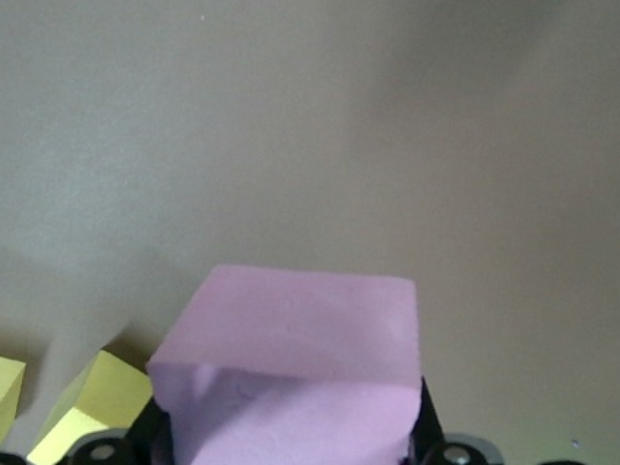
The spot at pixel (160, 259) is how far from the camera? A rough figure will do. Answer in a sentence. It's 398 mm away.
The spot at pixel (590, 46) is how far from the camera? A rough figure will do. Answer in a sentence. It's 339 mm away.
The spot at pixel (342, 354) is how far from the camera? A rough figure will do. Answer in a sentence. It's 133 mm away.
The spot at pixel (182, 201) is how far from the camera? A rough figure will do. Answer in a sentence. It's 379 mm away.
